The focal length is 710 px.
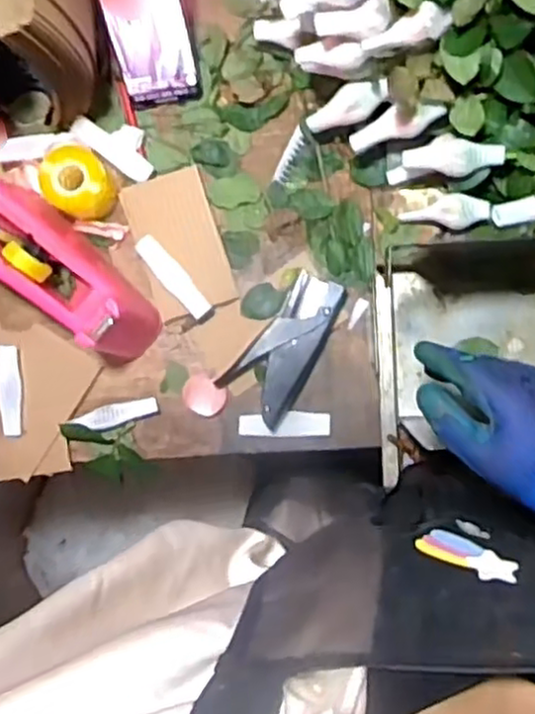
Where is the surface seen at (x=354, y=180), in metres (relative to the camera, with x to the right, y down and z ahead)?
(0.085, -0.172, 0.690)

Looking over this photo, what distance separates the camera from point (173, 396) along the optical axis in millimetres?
711

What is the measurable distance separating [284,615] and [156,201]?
1.593 ft

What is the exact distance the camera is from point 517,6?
529 mm

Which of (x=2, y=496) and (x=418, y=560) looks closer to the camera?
(x=418, y=560)

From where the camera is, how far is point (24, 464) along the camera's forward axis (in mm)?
709

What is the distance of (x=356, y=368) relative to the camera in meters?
0.70

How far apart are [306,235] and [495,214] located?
0.18 m

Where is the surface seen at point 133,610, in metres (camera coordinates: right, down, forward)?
(-0.073, 0.138, 0.389)

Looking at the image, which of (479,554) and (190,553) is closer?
(479,554)

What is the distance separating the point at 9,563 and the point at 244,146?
93.0 cm

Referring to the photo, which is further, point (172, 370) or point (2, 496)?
point (2, 496)

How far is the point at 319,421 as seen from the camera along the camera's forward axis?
0.69 m

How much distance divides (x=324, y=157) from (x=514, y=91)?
0.18m

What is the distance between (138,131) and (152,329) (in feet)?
0.65

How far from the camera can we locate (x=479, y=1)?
1.823ft

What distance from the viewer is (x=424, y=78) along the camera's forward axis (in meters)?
0.60

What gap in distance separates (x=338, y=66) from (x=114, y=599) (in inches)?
18.13

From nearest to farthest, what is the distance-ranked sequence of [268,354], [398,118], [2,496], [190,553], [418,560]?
1. [418,560]
2. [190,553]
3. [398,118]
4. [268,354]
5. [2,496]

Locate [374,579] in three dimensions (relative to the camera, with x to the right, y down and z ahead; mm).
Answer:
(50, 104, 335)

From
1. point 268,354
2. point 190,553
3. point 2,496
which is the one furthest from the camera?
point 2,496

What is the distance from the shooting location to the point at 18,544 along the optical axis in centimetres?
131.0

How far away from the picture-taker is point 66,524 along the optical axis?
135.4 centimetres
